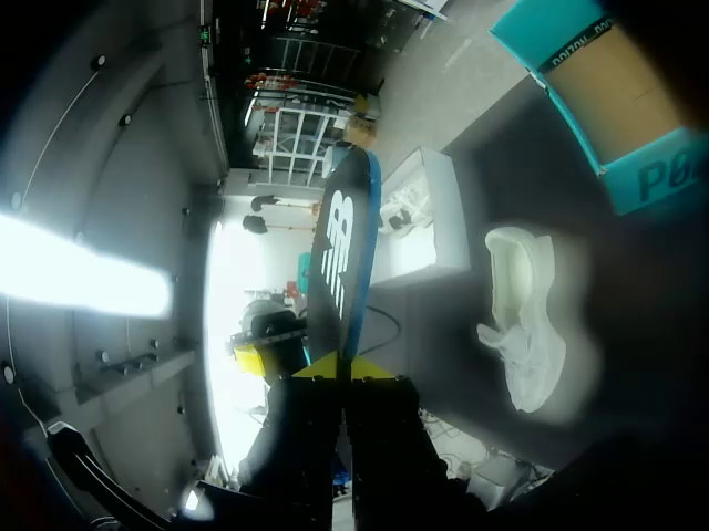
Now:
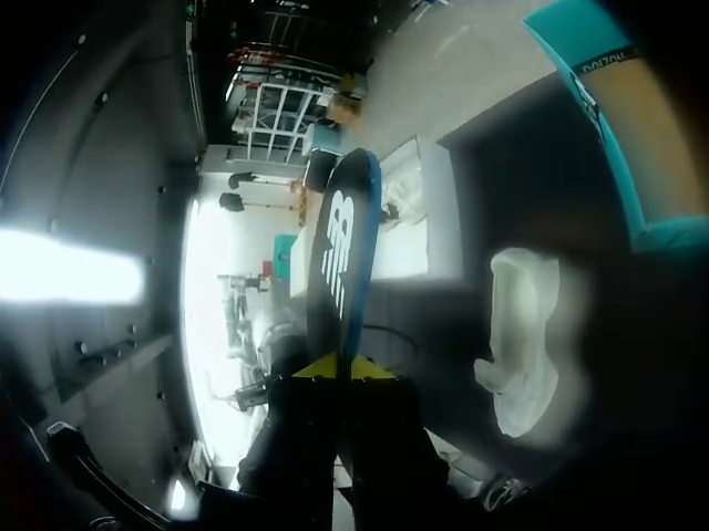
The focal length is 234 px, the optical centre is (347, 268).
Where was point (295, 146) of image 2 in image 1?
[315, 169]
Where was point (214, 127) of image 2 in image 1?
[235, 152]
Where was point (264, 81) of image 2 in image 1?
[281, 106]
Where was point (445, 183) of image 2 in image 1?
[449, 185]
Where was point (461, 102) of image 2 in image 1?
[469, 115]
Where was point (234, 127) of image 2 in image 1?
[254, 152]
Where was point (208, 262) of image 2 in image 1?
[233, 280]
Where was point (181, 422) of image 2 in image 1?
[200, 436]
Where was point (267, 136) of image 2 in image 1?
[287, 160]
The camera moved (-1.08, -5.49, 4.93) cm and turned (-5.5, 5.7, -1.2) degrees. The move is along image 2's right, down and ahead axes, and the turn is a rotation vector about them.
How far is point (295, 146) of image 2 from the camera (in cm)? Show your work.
Same point in image 1: (315, 169)
Lens distortion: too large to triangulate
Estimated depth ≈ 412.8 cm
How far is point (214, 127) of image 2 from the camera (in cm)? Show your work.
Same point in image 1: (235, 152)
Lens distortion: too large to triangulate
Estimated depth ≈ 382.6 cm
